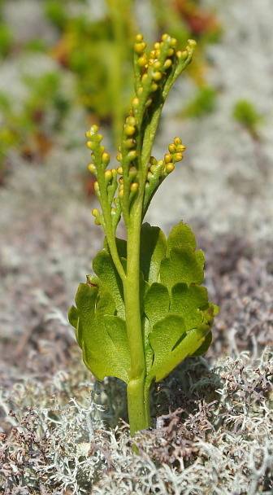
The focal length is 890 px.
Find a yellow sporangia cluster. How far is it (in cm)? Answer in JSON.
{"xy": [140, 132], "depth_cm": 15.4}
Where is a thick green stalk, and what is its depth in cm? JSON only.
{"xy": [135, 325], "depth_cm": 16.0}
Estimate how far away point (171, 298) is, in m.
0.17
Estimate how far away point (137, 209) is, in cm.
15.8
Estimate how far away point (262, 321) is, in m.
0.21
